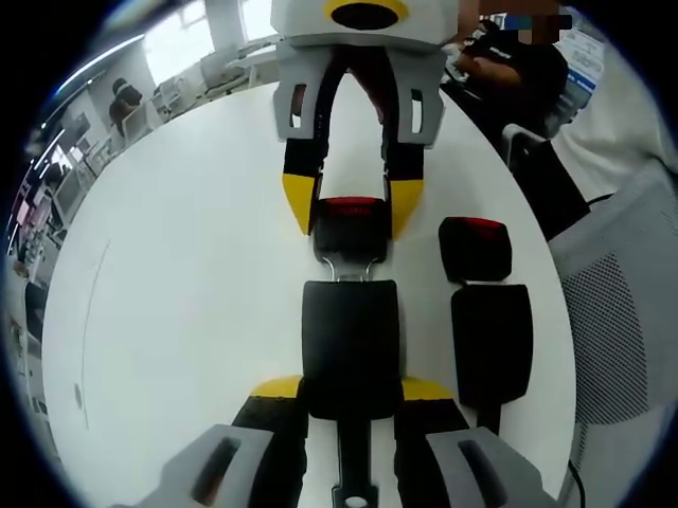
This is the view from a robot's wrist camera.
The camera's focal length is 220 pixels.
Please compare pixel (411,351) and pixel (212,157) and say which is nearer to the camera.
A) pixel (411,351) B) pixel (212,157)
A
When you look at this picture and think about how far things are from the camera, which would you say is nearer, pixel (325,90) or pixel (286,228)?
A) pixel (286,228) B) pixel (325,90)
B
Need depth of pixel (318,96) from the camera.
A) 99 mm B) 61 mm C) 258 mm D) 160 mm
A
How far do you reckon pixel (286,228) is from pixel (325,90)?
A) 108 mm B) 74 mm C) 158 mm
A
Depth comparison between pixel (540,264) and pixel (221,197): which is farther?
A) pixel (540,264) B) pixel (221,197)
B
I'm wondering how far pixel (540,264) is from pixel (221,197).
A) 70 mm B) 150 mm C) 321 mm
C
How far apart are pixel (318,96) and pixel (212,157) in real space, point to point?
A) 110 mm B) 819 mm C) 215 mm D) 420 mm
C
